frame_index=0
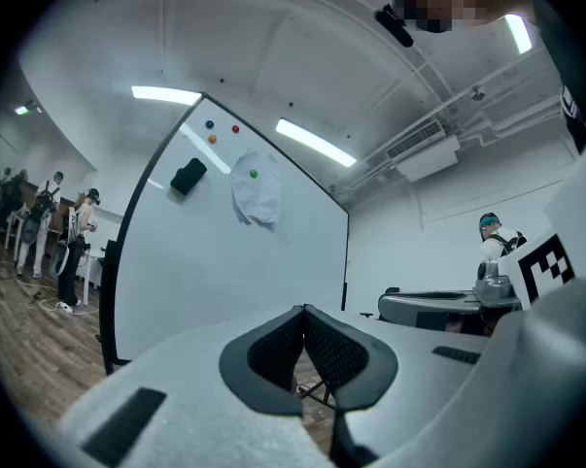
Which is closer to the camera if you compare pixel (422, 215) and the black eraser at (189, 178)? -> The black eraser at (189, 178)
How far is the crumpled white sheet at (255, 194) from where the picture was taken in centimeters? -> 54.9 cm
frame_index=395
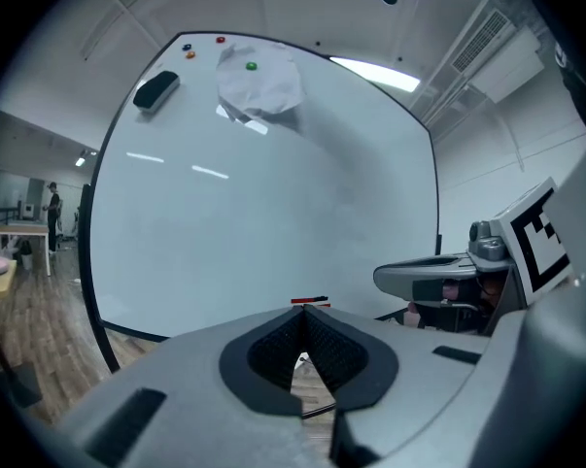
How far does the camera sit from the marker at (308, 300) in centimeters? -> 32.2 cm
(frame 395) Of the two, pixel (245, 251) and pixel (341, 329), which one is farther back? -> Pixel (245, 251)
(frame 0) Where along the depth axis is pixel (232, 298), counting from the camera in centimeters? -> 45.8 cm
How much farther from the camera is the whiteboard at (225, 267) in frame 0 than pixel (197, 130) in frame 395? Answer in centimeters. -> 21.7 cm
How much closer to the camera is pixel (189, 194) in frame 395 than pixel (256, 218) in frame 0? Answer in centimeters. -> 30.2 cm
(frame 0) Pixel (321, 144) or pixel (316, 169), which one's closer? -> Pixel (321, 144)
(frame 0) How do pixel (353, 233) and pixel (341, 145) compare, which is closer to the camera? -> Pixel (341, 145)
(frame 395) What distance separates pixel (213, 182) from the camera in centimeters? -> 25.5 cm
